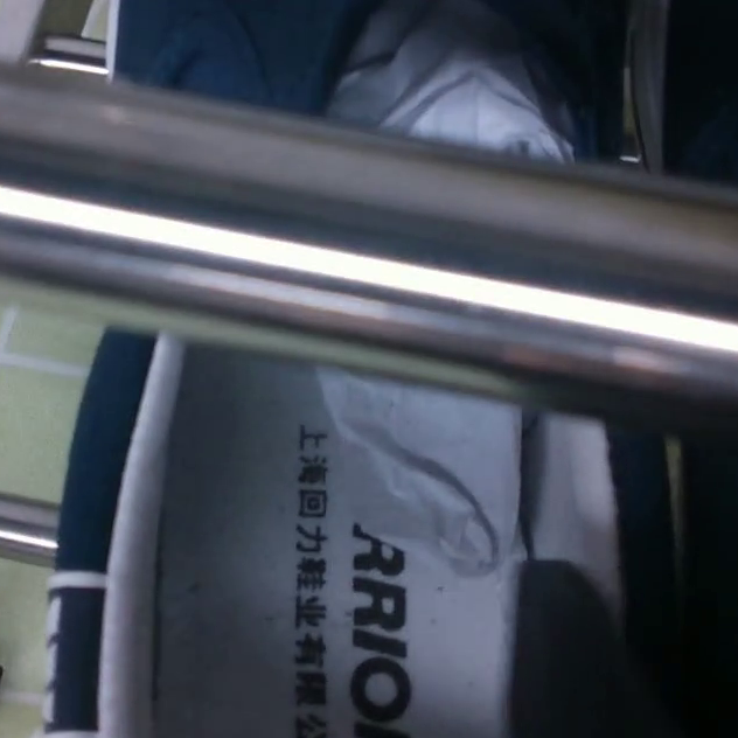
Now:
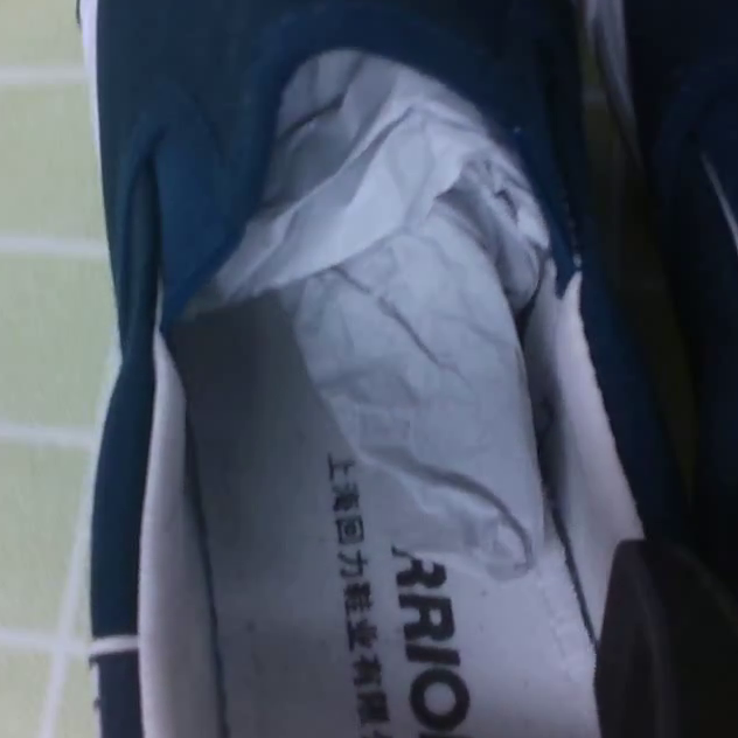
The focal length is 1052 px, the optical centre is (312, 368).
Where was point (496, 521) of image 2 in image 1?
moved
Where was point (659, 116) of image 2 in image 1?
moved
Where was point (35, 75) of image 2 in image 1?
out of view
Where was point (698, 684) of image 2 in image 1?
on the gripper
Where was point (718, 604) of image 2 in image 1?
on the gripper
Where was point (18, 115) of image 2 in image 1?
out of view
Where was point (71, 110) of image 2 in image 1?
out of view
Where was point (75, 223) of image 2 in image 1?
out of view
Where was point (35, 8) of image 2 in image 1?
out of view
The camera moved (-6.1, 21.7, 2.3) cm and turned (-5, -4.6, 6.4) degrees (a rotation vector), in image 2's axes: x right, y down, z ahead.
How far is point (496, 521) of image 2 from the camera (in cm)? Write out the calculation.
Same point in image 1: it moved, so can't triangulate
Depth: about 17.4 cm
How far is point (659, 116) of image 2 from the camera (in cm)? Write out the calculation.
Same point in image 1: it moved, so can't triangulate
Depth: about 16.7 cm
